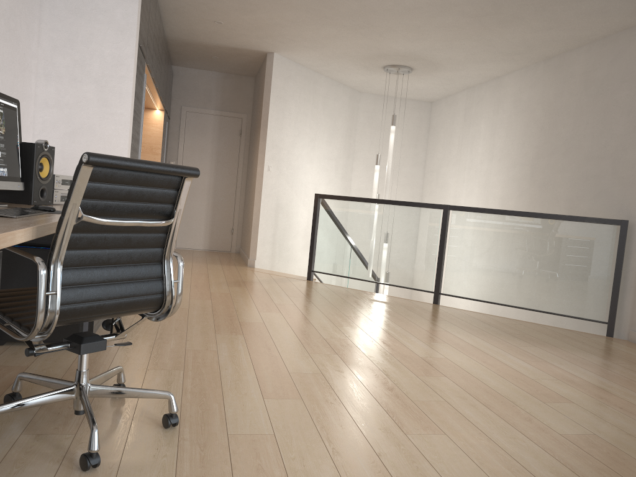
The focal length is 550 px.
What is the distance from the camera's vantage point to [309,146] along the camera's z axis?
7.72m

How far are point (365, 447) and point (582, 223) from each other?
3.58 m

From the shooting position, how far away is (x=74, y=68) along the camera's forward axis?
364cm

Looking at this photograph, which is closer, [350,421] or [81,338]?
[81,338]

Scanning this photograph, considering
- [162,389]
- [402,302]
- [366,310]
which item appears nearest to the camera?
[162,389]

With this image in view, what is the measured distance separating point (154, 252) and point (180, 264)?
0.12 metres

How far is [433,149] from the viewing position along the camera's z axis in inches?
346

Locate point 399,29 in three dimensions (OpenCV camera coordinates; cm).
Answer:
(82, -209, 551)

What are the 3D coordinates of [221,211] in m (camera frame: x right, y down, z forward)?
(-1.48, -0.41, 8.43)

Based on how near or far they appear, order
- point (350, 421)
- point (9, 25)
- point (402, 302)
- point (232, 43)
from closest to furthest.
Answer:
point (350, 421), point (9, 25), point (402, 302), point (232, 43)

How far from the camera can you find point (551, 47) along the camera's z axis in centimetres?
562

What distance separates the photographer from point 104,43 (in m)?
3.67

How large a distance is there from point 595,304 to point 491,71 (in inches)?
129

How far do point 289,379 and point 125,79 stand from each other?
231 centimetres

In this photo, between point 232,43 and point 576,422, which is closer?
point 576,422

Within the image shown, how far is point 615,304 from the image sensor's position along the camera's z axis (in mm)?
4666

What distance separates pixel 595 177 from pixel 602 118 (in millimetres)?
549

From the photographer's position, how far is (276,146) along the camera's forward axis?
23.3 ft

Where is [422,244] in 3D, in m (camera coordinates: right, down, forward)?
(1.06, 0.06, 5.62)

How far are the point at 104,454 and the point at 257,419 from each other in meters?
0.62

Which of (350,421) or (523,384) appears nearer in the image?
(350,421)

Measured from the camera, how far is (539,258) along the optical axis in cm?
501

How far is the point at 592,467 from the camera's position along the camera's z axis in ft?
6.90
